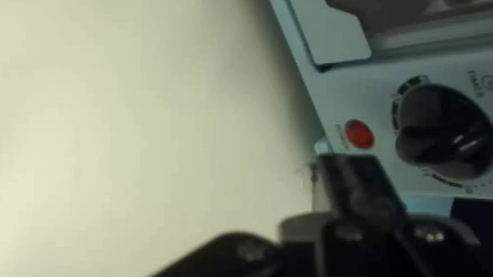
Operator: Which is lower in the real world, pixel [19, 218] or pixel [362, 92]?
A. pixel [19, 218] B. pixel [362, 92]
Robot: A
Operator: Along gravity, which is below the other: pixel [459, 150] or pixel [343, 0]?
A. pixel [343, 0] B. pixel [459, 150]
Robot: A
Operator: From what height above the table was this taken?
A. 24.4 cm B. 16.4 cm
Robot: A
